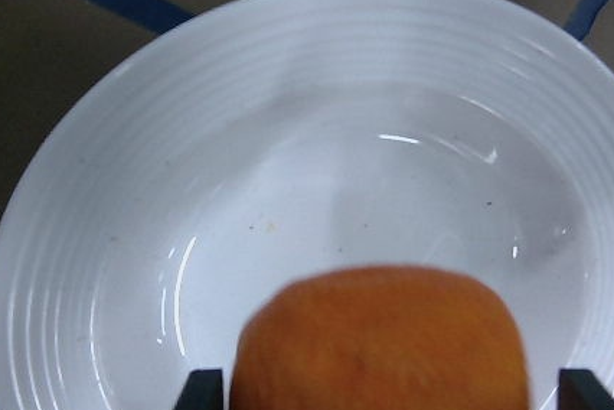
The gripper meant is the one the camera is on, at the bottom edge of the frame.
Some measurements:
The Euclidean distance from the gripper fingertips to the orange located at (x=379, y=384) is 0.02 meters.
